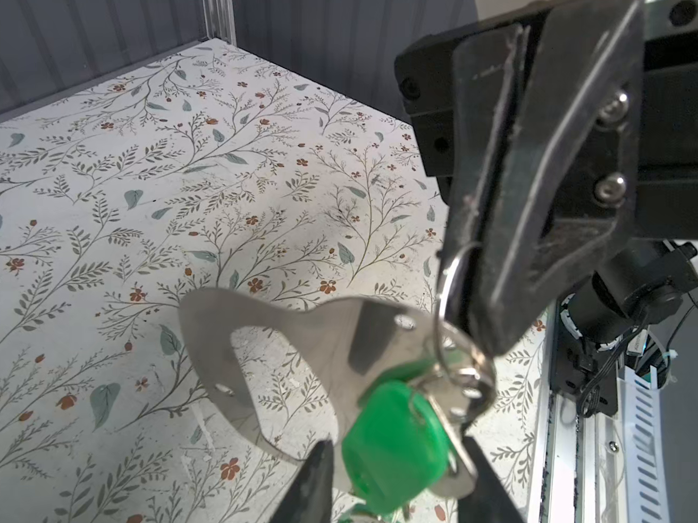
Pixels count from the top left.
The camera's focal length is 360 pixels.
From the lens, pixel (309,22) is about 66.8 centimetres away.
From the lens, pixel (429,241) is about 46.7 centimetres away.
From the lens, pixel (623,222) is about 9.7 centimetres away.
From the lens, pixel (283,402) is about 32.7 centimetres away.
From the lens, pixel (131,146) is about 50.2 centimetres away.
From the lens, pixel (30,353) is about 33.1 centimetres away.
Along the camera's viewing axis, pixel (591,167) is 8.9 centimetres out.
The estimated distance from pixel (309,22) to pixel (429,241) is 47.4 centimetres.
